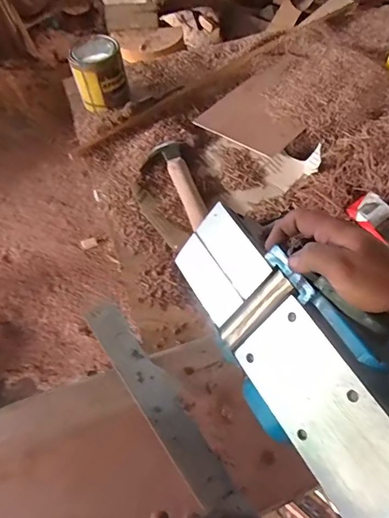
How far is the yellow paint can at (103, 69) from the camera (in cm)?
86.2
